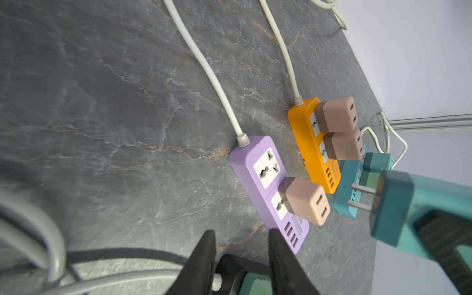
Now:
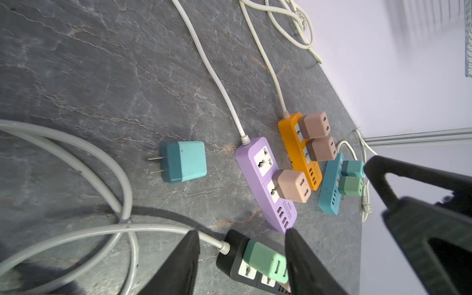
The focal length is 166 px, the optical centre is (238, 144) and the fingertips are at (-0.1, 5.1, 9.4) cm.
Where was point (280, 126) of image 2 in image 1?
[291, 116]
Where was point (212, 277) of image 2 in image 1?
out of view
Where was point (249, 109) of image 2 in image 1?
[249, 96]
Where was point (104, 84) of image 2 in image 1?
[2, 72]
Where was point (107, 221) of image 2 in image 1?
[33, 281]
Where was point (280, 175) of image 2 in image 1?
[290, 187]
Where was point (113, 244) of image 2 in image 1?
out of view
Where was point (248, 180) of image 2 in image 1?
[247, 190]
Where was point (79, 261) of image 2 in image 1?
out of view
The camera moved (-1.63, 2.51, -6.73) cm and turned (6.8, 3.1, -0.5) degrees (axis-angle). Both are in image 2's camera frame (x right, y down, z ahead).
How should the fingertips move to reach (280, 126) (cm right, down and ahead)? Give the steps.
Match in image 1: (291, 116)
Lens distortion: small
With the camera's turn undone = (291, 116) rotated by (-6.8, -3.1, 0.5) degrees = (281, 137)
Disparity in y = 137 - 126 = 11 px
Pixels from centre = 137 - 144 = -7 px
Depth = (focal length × move down - pixels from centre × move ahead) / disparity = (166 × 2.51 - (-7) × (-6.73)) / 11 = (416.66 - 47.11) / 11 = 369.55 / 11 = 33.6 cm
Right of the camera ≈ 8.5 cm
Down from the camera ≈ -3.4 cm
From the fingertips = (right, down, depth) - fingertips = (8.5, -3.4, 33.6) - (-0.1, 5.1, 9.4) = (8.6, -8.5, 24.2) cm
Is that point where the fingertips would close? no
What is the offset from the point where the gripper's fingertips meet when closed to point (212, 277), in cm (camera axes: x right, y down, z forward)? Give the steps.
Match in image 1: out of view, so can't triangulate
Depth ≈ 22.2 cm
Right of the camera ≈ -3.5 cm
Down from the camera ≈ 16.6 cm
From the fingertips = (right, down, depth) - fingertips = (-3.5, 16.6, 22.2) - (-0.1, 5.1, 9.4) = (-3.4, 11.5, 12.8) cm
Is that point where the fingertips would close? no
